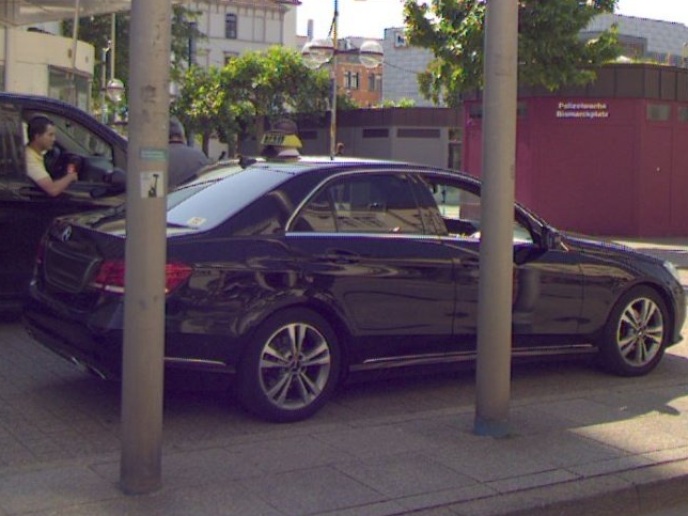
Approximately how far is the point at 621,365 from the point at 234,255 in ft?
10.7

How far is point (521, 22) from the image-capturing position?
57.3 feet

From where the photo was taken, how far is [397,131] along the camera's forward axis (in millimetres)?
36431

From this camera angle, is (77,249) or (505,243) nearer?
(505,243)

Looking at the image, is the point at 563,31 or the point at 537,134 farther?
the point at 537,134

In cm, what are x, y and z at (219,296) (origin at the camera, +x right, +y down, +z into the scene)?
(-66, 19, 551)

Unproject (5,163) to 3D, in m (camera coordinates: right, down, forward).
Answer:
(-2.62, -0.70, 7.97)

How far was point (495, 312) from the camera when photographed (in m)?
5.59

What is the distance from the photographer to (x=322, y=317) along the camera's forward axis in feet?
20.2

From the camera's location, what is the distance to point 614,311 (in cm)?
760

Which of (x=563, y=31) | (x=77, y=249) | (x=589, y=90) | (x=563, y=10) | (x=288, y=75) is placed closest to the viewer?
(x=77, y=249)

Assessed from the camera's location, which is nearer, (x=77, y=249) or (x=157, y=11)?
(x=157, y=11)

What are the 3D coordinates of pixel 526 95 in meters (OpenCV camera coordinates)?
(3.64, -3.15, 21.15)

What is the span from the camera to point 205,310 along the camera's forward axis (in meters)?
5.62

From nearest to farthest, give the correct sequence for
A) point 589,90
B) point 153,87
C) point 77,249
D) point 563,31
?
point 153,87 < point 77,249 < point 563,31 < point 589,90

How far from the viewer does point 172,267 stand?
18.1 feet

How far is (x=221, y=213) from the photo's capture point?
548cm

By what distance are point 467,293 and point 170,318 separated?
1.57 meters

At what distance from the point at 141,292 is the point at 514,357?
3.83 meters

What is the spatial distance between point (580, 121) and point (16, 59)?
38.3 ft

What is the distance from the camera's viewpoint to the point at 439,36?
59.5 feet

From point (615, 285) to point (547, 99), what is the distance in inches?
557

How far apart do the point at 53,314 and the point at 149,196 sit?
176 cm
